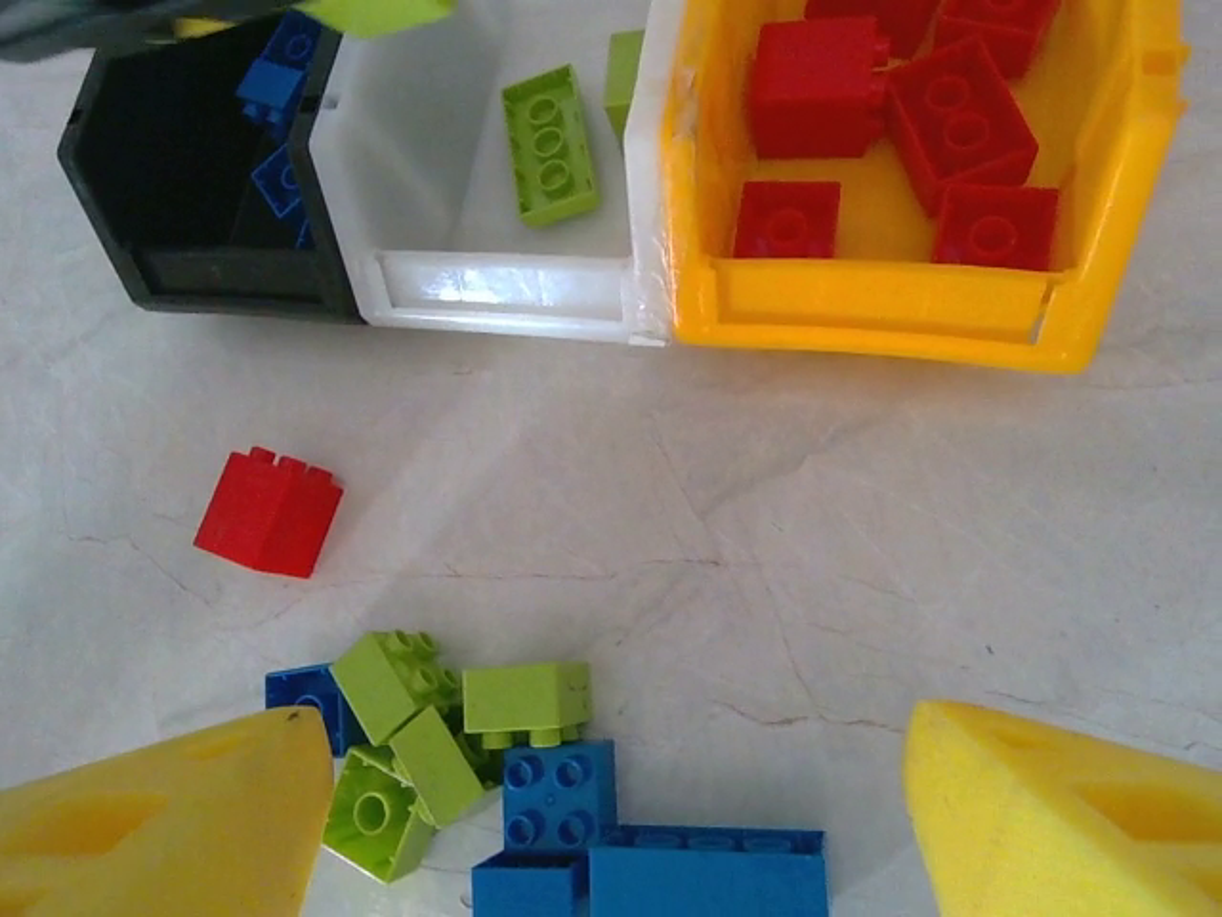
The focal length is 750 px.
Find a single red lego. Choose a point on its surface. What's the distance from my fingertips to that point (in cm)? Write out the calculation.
Where the fingertips would meet: at (614, 744), depth ≈ 9.3 cm
Single red lego: at (270, 511), depth ≈ 27.3 cm
Ahead = object depth − fingertip depth = 27.3 − 9.3 = 18.0 cm
Right of the fingertips ≈ -12.3 cm
Down from the fingertips ≈ -1.7 cm
Straight-line distance = √(ahead² + right² + down²) = √(18.0² + (-12.3)² + (-1.7)²) = 21.9 cm
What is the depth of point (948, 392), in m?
0.24
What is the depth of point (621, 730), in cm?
24.7
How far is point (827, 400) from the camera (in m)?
0.25
